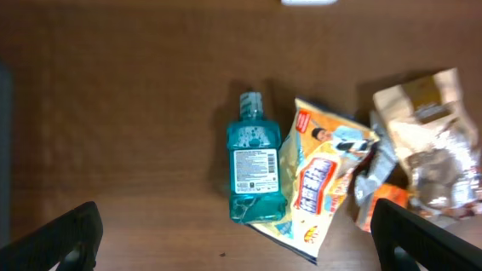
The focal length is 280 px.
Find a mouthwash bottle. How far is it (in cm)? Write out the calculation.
Position in the image: (257, 198)
Edge pixels: (254, 92), (258, 221)
Apparent size = √((258 − 254)² + (221 − 92)²) = 129 px
Real size ≈ 17.3 cm
Distance = focal length × real size ÷ apparent size = 280 × 17.3 ÷ 129 = 37.6 cm
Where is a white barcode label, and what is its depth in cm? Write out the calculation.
Position in the image: (255, 161)
Edge pixels: (255, 149), (255, 193)
Apparent size = 193 − 149 = 44 px
Real size ≈ 5.7 cm
Distance = focal length × real size ÷ apparent size = 280 × 5.7 ÷ 44 = 36.3 cm
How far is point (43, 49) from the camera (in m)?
0.384
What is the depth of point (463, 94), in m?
0.440
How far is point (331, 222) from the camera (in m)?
0.420
